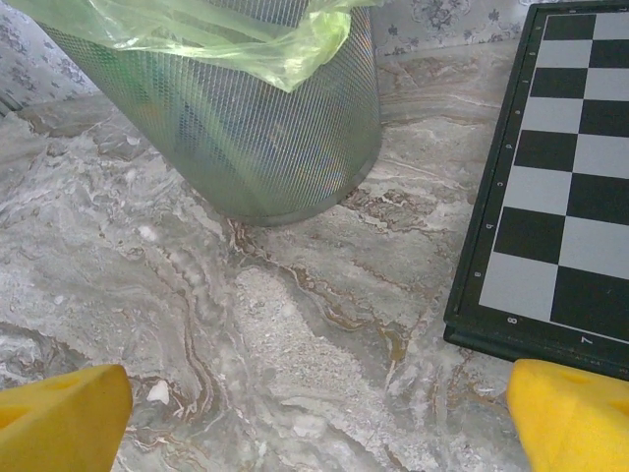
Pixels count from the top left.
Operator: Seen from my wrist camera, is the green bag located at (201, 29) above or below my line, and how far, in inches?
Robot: Up 3 inches
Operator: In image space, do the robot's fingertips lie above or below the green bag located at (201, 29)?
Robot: Below
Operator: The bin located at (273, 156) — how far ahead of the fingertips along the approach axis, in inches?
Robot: Around 9 inches
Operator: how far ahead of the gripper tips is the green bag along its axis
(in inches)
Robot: Around 6 inches
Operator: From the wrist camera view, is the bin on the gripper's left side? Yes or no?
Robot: Yes
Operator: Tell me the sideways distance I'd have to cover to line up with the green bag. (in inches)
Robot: Left 2 inches
